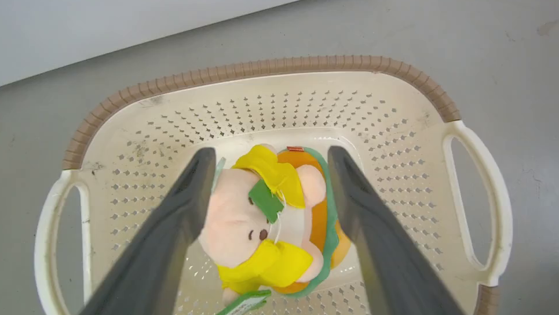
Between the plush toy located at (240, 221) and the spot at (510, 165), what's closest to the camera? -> plush toy located at (240, 221)
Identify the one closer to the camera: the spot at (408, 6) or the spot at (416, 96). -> spot at (416, 96)
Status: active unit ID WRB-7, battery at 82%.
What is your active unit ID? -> My active unit ID is WRB-7.
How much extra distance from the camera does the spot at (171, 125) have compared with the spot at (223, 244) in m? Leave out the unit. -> 0.073
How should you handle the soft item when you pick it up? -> Close your fingers gently around its body and lift it straight up so it clears the rim.
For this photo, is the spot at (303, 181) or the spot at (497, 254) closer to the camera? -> spot at (497, 254)
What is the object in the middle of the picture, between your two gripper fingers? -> A plush toy
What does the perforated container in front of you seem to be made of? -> It seems to be made of cream-coloured plastic.
